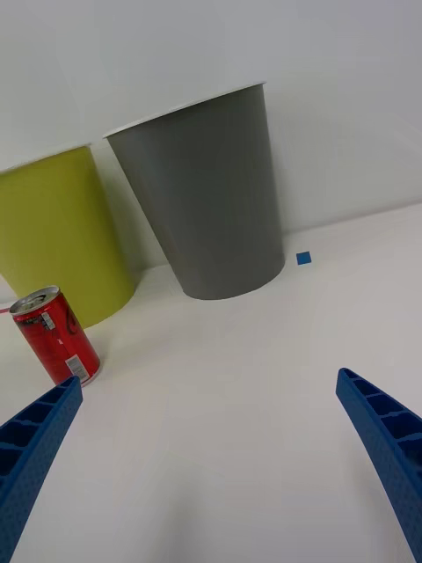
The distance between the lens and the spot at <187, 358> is 14 inches.
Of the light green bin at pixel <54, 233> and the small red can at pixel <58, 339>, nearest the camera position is the small red can.
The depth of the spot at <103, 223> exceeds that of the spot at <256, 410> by 8 inches.
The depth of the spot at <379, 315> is 13 inches.
